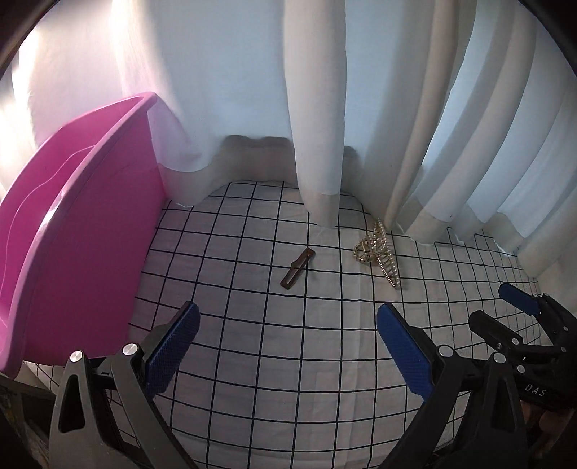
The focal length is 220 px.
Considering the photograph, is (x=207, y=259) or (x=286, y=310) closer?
(x=286, y=310)

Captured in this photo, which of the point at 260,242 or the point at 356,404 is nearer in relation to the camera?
the point at 356,404

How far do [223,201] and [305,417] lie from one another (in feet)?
1.081

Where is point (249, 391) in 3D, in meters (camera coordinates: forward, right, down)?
(0.199, -0.044, 0.165)

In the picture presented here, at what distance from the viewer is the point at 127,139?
17.9cm

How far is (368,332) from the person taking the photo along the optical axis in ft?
0.811

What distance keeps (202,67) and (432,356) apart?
0.340 meters

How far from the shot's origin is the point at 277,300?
0.264 metres

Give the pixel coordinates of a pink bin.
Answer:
(72, 231)

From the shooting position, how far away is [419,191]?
288 mm

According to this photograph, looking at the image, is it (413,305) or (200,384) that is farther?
(413,305)

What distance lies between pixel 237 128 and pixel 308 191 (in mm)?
148

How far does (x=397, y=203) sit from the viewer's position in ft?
0.918

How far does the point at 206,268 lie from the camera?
278mm

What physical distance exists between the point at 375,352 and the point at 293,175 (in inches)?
11.82

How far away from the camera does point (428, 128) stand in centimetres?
17.7

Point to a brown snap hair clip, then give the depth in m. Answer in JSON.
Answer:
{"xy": [298, 267], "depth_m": 0.288}

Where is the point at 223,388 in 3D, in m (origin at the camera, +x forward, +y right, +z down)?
(0.198, -0.072, 0.163)

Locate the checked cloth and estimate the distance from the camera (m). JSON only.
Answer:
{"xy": [274, 343], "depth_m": 0.234}

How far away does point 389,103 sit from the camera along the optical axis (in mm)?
210
